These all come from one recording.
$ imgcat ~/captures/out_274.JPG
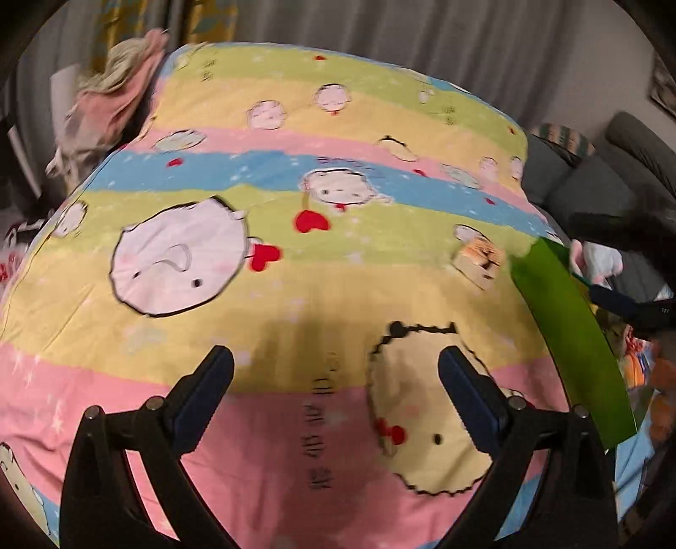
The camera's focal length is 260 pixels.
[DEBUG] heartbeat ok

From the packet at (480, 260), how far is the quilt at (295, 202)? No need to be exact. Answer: 23 cm
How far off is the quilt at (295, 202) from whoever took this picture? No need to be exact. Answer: 30 cm
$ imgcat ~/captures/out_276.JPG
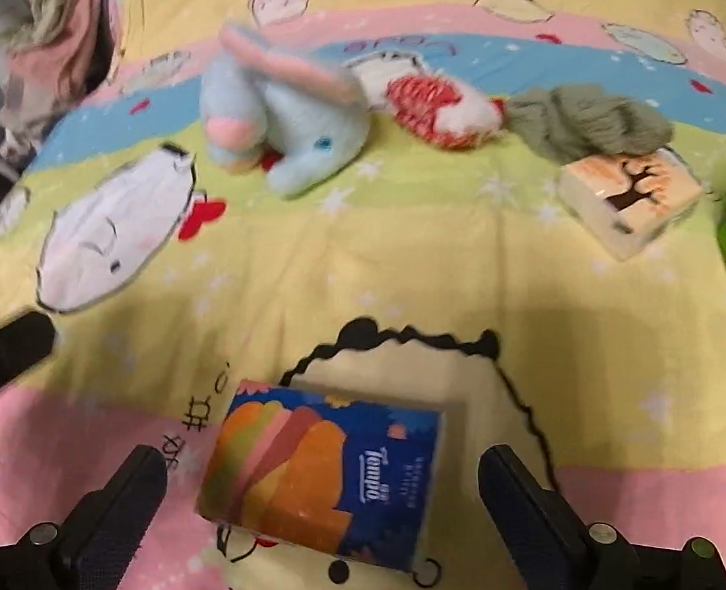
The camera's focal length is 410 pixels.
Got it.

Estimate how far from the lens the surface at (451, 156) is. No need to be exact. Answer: 23 cm
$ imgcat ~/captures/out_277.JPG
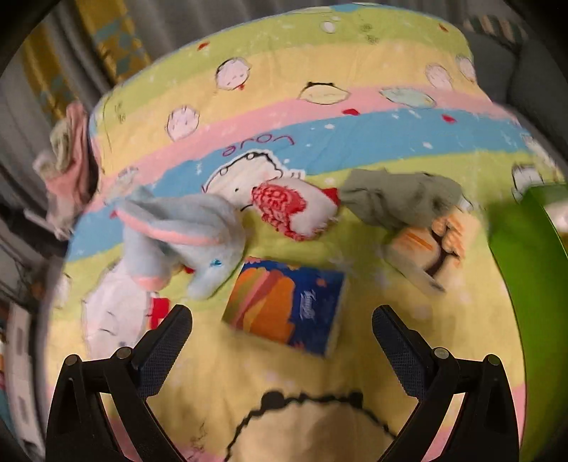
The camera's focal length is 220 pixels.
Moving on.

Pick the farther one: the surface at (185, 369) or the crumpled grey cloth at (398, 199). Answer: the surface at (185, 369)
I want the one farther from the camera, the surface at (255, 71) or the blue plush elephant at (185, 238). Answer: the surface at (255, 71)
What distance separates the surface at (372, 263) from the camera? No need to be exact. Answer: 16 cm
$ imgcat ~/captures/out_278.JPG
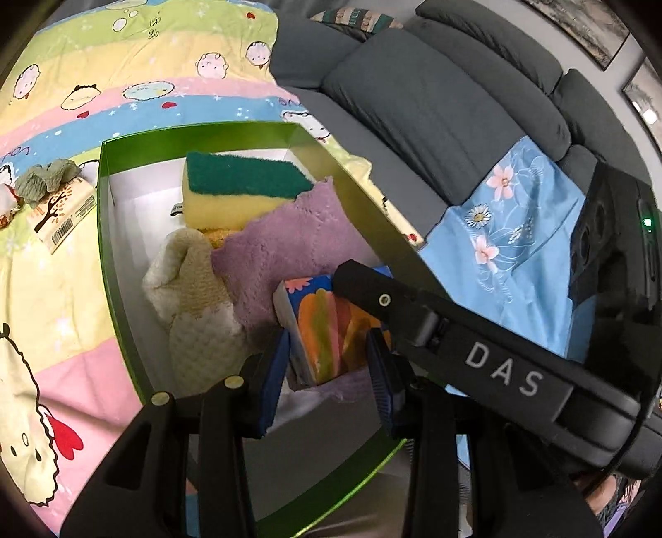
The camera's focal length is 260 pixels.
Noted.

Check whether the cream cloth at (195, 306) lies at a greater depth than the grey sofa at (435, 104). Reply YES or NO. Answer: NO
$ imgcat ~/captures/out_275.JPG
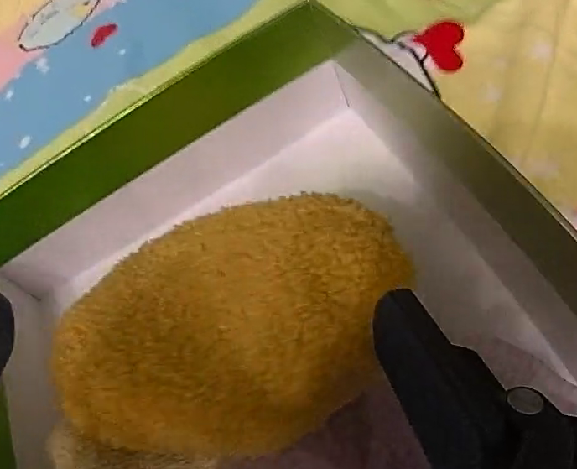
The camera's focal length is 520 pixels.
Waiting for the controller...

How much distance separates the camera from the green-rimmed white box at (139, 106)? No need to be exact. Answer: 20 cm
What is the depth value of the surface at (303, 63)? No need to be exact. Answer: 22 cm
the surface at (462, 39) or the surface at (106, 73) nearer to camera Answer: the surface at (462, 39)
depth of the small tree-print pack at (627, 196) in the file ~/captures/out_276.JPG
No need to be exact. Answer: 16 cm
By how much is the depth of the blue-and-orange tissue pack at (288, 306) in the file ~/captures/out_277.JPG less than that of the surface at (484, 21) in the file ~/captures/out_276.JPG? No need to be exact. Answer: 21 cm
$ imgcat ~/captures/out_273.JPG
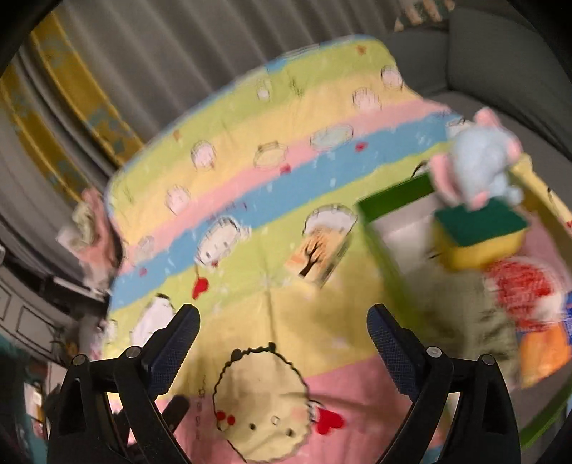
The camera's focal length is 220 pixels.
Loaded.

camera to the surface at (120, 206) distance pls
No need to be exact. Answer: 55 cm
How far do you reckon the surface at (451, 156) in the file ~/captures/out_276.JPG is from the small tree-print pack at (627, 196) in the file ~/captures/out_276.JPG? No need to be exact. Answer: 10 cm
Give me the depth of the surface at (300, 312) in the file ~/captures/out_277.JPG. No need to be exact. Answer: 12 cm
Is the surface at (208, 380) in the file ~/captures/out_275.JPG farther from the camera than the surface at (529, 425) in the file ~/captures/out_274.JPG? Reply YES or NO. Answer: YES
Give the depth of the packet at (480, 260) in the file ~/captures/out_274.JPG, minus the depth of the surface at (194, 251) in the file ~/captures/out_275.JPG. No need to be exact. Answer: 11 cm
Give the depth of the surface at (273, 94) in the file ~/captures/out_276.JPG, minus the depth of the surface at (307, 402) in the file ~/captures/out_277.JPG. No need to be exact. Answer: 7 cm
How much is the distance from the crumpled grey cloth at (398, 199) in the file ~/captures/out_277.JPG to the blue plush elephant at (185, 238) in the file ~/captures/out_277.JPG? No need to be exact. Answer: 12 cm
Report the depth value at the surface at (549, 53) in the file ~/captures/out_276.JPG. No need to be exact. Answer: 29 cm
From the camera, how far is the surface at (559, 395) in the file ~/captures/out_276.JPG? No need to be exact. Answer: 14 cm
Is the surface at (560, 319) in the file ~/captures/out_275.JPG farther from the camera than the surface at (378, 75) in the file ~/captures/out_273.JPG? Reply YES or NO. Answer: NO
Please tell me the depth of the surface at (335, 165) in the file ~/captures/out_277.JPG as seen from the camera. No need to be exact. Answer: 22 cm
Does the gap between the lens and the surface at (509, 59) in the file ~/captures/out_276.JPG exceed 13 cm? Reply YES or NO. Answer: YES
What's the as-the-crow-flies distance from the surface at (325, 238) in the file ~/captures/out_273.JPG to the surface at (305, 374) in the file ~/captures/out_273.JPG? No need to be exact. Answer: 16 cm
